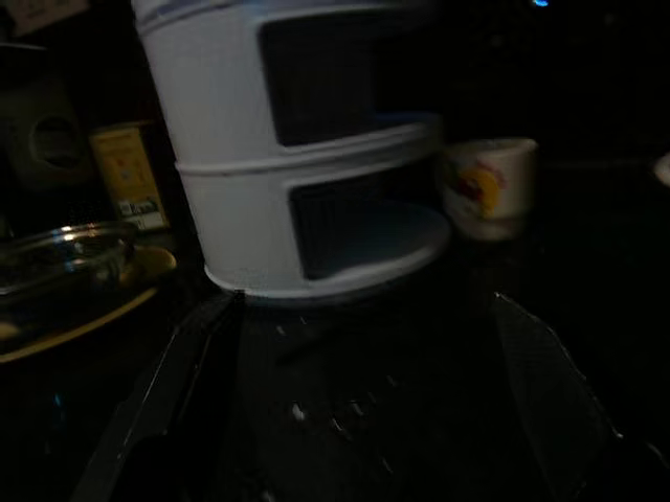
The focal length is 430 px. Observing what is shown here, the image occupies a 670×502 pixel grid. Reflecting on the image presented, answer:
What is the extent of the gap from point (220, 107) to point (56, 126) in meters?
0.37

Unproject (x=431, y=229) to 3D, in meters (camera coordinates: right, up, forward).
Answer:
(0.091, 0.013, 0.389)

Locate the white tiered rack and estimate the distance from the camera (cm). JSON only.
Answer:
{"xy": [305, 157], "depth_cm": 28.6}

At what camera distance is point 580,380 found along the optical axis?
73mm

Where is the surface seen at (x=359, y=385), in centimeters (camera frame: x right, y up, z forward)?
(1.5, -8.0, 23.8)

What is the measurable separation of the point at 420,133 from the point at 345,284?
0.13 meters

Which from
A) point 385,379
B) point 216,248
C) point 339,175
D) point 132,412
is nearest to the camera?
point 132,412

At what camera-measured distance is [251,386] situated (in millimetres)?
252

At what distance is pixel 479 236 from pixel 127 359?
31.0 centimetres

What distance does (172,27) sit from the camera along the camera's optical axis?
28.4 centimetres

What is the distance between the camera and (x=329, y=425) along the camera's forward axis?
0.697 ft

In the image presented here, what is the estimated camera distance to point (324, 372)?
0.829ft

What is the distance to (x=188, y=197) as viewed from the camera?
36.3cm

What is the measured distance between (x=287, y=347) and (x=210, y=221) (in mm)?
125

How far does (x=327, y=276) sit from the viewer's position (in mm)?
331

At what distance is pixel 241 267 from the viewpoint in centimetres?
33.3

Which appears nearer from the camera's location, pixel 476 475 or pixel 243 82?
pixel 476 475

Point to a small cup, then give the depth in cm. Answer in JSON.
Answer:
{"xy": [487, 188], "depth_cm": 37.0}

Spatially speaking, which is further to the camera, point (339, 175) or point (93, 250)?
point (93, 250)
